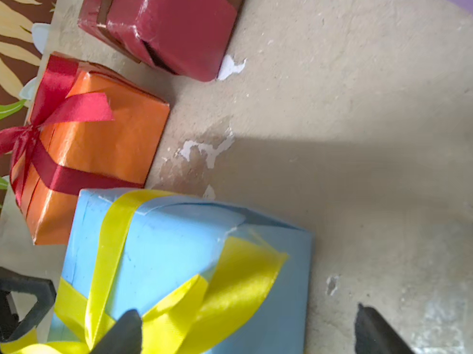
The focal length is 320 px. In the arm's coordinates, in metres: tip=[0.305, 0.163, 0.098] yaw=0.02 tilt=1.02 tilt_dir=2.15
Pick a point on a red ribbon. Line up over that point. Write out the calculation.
Red ribbon: at (55, 109)
Spot straight below the gripper: (366, 303)
Error right in the picture ≈ -0.210 m
Error up in the picture ≈ 0.127 m
Picture right, in the arm's axes = (cos(yaw), sin(yaw)) = (cos(0.02), sin(0.02)) = (1.000, 0.020)
Picture up, in the arm's axes = (-sin(yaw), cos(yaw)) = (-0.020, 1.000)
Move = error right · picture right + error up · picture up = -0.210 · (1.000, 0.020) + 0.127 · (-0.020, 1.000) = (-0.213, 0.123) m
New position = tip + move = (0.305, 0.163) + (-0.213, 0.123) = (0.092, 0.286) m
Length of the move = √((-0.213)² + 0.123²) = 0.246 m
Lined up before moving (within 0.02 m)? 0.246 ≥ 0.02, so no
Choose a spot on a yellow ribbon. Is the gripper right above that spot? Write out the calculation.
Yellow ribbon: at (205, 310)
Spot straight below the gripper: (366, 303)
Error right in the picture ≈ -0.030 m
Error up in the picture ≈ 0.001 m
Picture right, in the arm's axes = (cos(yaw), sin(yaw)) = (cos(0.02), sin(0.02)) = (1.000, 0.020)
Picture up, in the arm's axes = (-sin(yaw), cos(yaw)) = (-0.020, 1.000)
Move = error right · picture right + error up · picture up = -0.030 · (1.000, 0.020) + 0.001 · (-0.020, 1.000) = (-0.030, 0.000) m
New position = tip + move = (0.305, 0.163) + (-0.030, 0.000) = (0.275, 0.163) m
Length of the move = √((-0.030)² + 0.000²) = 0.030 m
Lined up (within 0.02 m)? 0.030 ≥ 0.02, so no
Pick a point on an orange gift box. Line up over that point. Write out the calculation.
Orange gift box: at (87, 142)
Spot straight below the gripper: (366, 303)
Error right in the picture ≈ -0.185 m
Error up in the picture ≈ 0.100 m
Picture right, in the arm's axes = (cos(yaw), sin(yaw)) = (cos(0.02), sin(0.02)) = (1.000, 0.020)
Picture up, in the arm's axes = (-sin(yaw), cos(yaw)) = (-0.020, 1.000)
Move = error right · picture right + error up · picture up = -0.185 · (1.000, 0.020) + 0.100 · (-0.020, 1.000) = (-0.187, 0.096) m
New position = tip + move = (0.305, 0.163) + (-0.187, 0.096) = (0.118, 0.259) m
Length of the move = √((-0.187)² + 0.096²) = 0.210 m
Lined up before moving (within 0.02 m)? 0.210 ≥ 0.02, so no
